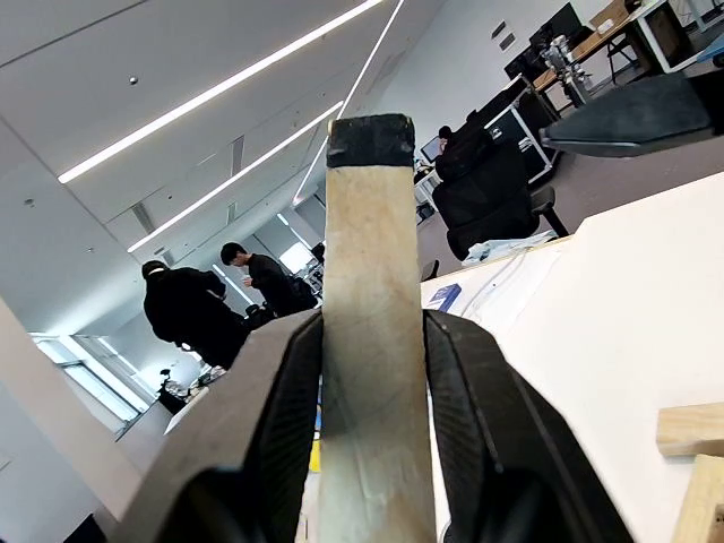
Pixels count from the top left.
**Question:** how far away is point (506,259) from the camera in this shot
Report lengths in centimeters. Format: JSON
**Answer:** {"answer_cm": 81.8}

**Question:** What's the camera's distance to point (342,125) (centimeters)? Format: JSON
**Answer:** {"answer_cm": 10.7}

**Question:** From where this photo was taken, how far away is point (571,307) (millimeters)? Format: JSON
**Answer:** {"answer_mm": 517}

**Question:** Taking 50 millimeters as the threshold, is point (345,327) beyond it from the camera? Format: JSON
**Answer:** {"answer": true}

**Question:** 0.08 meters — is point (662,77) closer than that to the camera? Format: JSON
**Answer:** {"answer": false}

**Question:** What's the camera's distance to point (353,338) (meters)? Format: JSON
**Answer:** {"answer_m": 0.086}

